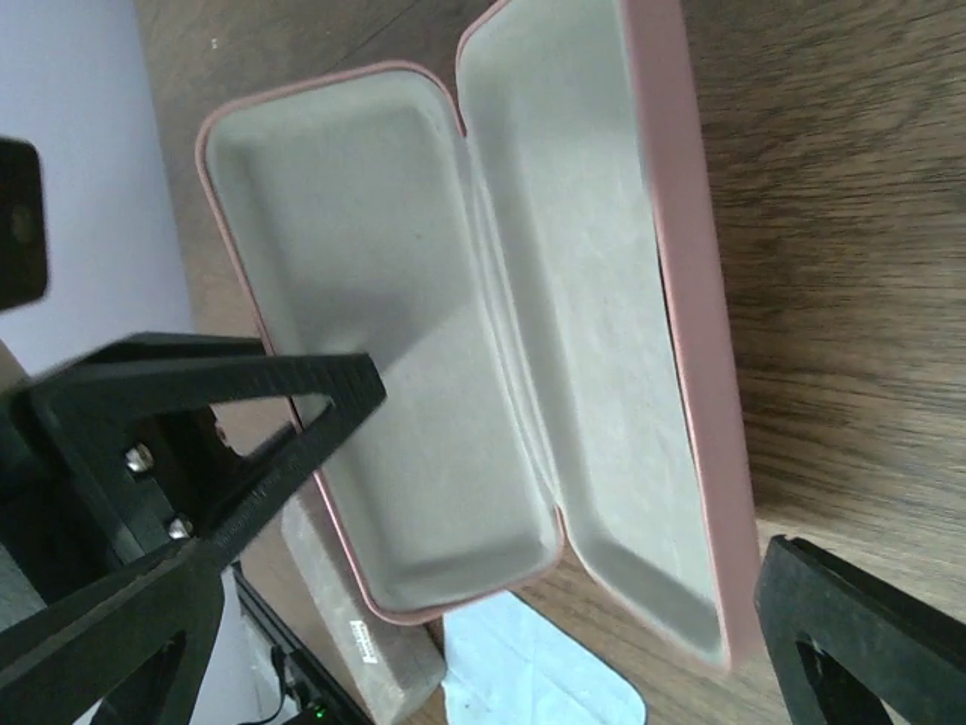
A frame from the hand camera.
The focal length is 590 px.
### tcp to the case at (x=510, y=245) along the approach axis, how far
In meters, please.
around 0.110 m

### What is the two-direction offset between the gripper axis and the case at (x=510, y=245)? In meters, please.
0.007 m right and 0.027 m up

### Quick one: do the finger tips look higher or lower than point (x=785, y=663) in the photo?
higher

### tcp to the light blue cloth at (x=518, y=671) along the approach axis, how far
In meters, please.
around 0.130 m

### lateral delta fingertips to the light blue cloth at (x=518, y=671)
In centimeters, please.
1.6 cm right

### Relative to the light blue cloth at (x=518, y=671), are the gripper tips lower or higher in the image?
higher

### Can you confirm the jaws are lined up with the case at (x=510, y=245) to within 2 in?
yes

